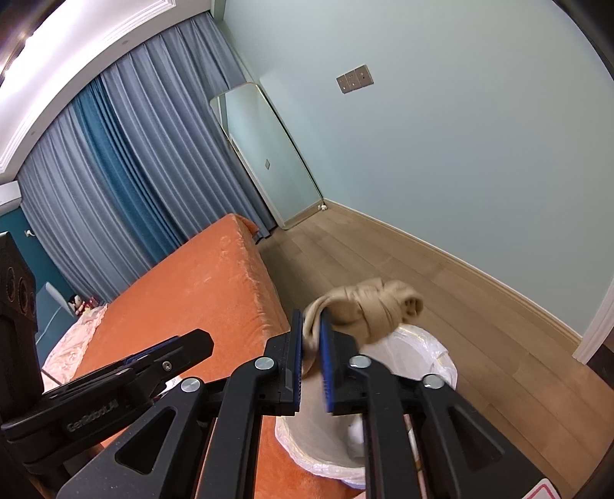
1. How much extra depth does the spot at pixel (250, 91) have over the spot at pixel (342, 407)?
My estimate is 1689 millimeters.
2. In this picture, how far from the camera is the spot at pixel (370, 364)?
Depth: 77 millimeters.
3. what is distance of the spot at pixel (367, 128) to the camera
About 1000 millimeters from the camera.
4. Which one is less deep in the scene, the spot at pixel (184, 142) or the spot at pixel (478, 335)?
The spot at pixel (478, 335) is the nearer one.
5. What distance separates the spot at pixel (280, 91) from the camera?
Around 1517 millimeters.
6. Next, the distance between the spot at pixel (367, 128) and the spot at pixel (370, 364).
Around 1166 millimeters, point to point.
